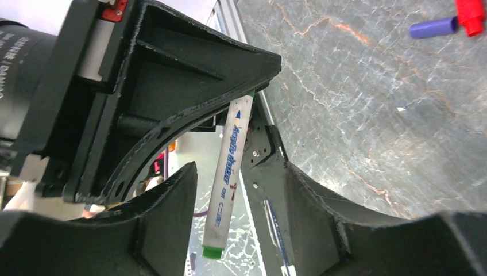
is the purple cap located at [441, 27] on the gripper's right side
Yes
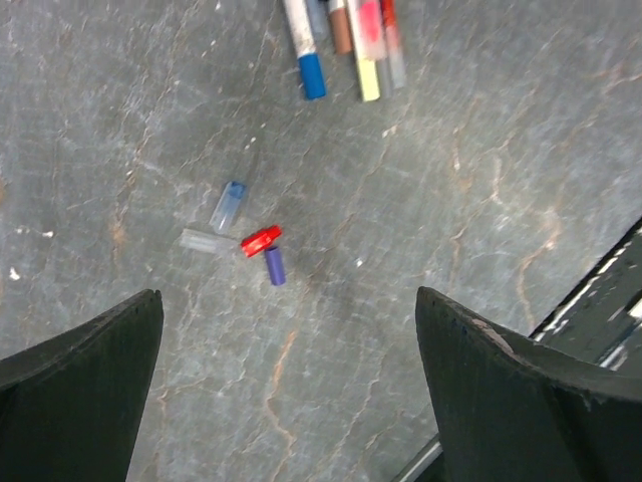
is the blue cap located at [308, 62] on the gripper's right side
Yes
